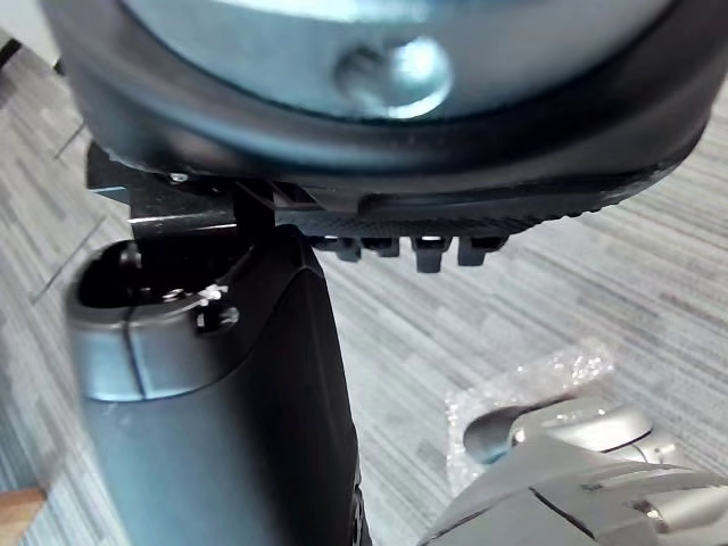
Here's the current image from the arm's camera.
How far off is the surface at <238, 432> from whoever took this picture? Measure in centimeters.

roughly 5.9 cm

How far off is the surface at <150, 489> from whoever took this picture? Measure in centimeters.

roughly 5.9 cm

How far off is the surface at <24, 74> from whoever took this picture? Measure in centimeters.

roughly 118.7 cm

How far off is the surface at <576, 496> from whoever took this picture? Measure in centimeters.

roughly 18.1 cm

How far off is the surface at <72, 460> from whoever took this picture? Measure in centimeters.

roughly 82.4 cm

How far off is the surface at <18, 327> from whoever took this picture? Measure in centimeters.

roughly 96.2 cm

